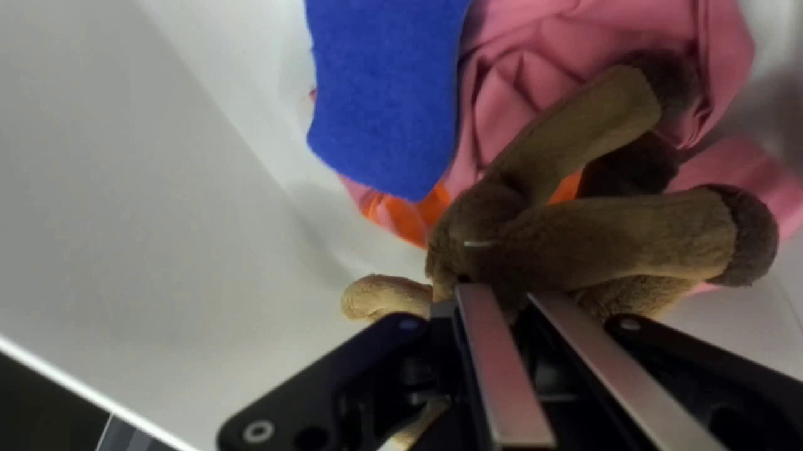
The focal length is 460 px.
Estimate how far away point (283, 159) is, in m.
0.288
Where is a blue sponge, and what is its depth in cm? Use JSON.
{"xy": [386, 41], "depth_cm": 18.2}
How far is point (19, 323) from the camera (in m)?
0.171
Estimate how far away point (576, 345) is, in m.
0.096
